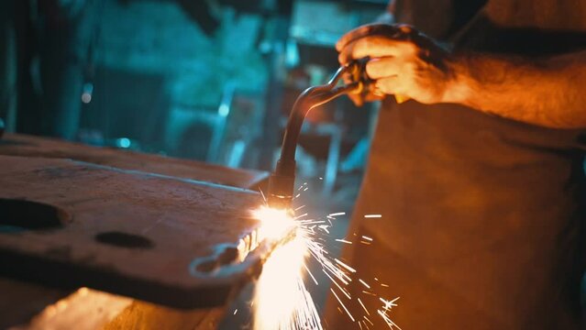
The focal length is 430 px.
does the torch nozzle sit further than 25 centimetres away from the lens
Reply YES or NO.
YES
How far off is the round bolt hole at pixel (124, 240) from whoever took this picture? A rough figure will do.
About 38 centimetres from the camera.
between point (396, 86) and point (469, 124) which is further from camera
The farther one is point (469, 124).
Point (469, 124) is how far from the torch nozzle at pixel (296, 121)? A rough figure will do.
About 31 centimetres apart.
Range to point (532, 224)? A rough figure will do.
Somewhere near 62 centimetres.
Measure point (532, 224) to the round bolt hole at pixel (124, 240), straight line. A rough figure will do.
55 centimetres or so.
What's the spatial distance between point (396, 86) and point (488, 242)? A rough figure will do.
Approximately 27 centimetres.
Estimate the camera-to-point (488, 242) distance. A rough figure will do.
Roughly 64 centimetres from the viewpoint.
